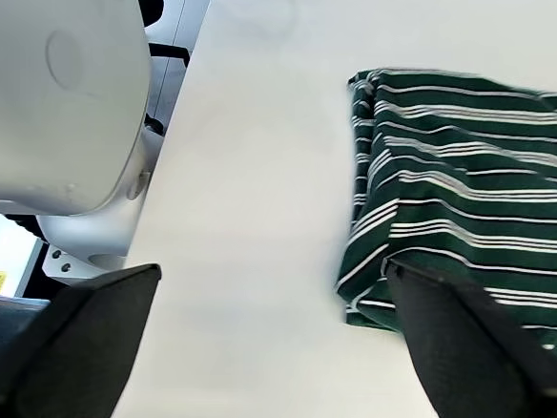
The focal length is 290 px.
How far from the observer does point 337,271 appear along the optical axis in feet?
0.609

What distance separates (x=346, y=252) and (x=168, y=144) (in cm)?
16.5

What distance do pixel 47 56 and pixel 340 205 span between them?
0.176m

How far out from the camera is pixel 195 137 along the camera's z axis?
243 mm

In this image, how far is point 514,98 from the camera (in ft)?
0.806

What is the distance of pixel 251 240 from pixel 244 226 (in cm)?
1.2

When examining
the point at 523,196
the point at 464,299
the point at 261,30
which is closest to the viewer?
the point at 464,299

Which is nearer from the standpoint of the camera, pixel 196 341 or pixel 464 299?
pixel 464 299

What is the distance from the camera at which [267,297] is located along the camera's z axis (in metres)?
0.179

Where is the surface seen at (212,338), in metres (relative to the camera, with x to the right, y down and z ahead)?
(-0.040, 0.078, 0.168)

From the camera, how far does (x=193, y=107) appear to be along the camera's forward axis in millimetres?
259

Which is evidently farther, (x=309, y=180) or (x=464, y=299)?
(x=309, y=180)

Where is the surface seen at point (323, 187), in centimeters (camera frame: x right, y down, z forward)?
(3.4, -1.6, 21.7)

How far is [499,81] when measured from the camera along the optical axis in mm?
267

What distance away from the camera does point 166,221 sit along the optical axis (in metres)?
0.207

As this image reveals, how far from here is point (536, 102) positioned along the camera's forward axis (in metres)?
0.244

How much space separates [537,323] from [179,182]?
0.821 ft

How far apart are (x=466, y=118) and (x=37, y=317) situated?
28.7cm

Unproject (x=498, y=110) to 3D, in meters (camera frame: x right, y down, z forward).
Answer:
(0.180, -0.080, 0.242)

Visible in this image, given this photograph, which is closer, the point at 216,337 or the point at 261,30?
the point at 216,337

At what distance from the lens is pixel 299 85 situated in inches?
10.62

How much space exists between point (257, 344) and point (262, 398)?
1.10 inches

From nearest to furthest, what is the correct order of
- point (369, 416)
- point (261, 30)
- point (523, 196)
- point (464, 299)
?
1. point (464, 299)
2. point (369, 416)
3. point (523, 196)
4. point (261, 30)
